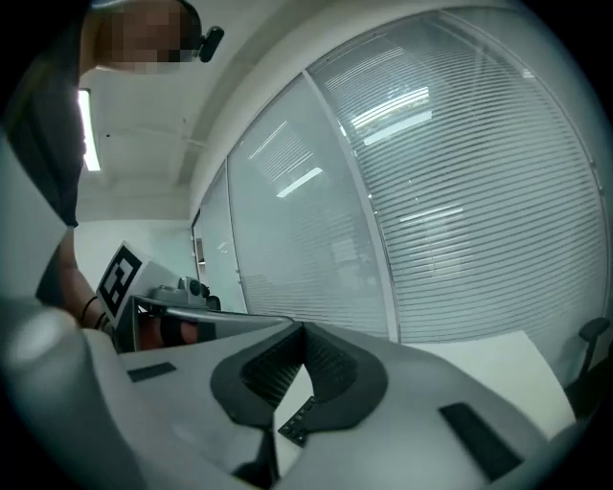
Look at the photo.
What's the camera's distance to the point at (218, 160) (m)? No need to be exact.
1.29 m.
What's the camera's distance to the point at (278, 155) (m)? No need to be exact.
0.76 m.
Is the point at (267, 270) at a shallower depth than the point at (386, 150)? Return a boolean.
False
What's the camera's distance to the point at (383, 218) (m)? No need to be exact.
0.46 m.
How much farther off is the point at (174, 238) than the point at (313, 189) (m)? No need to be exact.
1.46 m.
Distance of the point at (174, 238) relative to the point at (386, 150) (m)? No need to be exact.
3.18 m.
